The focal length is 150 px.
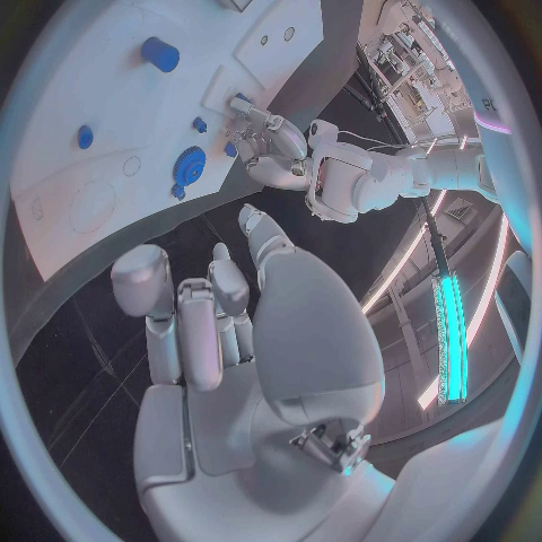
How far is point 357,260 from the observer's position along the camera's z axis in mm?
1081

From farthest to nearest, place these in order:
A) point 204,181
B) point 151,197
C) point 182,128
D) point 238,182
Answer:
point 238,182 → point 204,181 → point 151,197 → point 182,128

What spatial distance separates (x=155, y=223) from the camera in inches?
9.84

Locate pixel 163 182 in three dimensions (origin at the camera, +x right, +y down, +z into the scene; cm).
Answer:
(-16.5, -11.4, 19.6)

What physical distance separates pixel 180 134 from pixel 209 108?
52 millimetres

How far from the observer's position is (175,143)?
0.538 feet

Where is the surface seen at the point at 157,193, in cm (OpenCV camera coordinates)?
(-17.8, -10.2, 20.1)

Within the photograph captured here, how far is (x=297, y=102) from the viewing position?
1.060ft

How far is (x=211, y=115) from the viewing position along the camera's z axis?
0.580 ft

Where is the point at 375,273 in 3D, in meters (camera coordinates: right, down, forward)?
(0.954, 0.019, 1.124)

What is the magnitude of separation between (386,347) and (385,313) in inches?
22.47

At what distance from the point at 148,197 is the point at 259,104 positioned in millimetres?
241

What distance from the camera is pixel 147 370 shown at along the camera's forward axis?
0.50m

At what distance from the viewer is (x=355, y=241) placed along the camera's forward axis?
3.396ft

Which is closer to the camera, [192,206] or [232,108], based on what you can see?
[232,108]

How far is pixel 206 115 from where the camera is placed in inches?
6.63

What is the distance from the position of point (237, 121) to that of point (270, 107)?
0.10 metres

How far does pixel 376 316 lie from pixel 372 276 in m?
2.07

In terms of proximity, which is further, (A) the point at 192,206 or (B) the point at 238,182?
(B) the point at 238,182

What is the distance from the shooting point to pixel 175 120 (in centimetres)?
13.5

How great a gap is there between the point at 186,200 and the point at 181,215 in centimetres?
3.9

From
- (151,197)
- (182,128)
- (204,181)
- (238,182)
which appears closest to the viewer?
(182,128)

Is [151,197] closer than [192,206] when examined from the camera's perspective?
Yes
